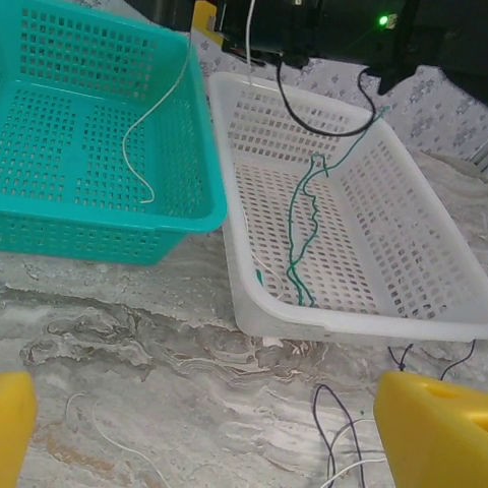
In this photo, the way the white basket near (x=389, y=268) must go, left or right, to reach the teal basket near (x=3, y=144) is left.
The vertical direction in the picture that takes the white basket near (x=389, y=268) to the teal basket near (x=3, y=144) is up.
